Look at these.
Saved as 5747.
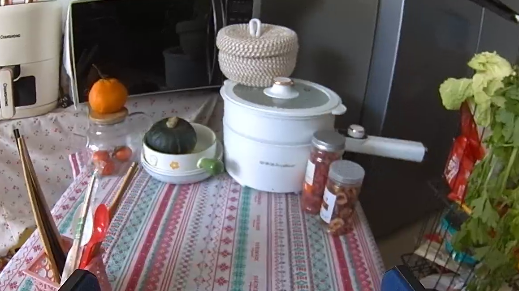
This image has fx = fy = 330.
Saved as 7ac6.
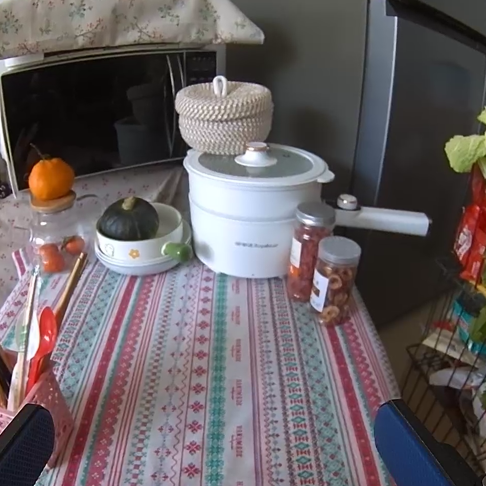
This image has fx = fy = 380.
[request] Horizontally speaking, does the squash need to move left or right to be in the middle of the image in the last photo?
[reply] Right.
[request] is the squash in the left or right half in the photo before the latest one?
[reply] Left.
